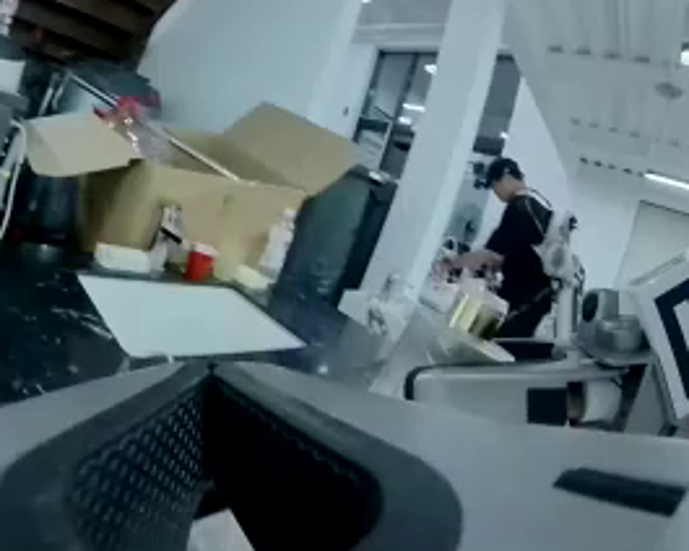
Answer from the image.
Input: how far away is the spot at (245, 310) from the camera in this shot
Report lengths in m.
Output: 0.908 m.
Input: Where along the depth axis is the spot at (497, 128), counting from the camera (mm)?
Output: 5089 mm.
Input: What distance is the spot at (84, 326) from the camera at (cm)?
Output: 52.1 cm.
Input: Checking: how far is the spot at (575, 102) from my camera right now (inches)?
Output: 164.0 in.
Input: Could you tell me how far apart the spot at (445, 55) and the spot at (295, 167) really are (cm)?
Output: 138.6 cm.
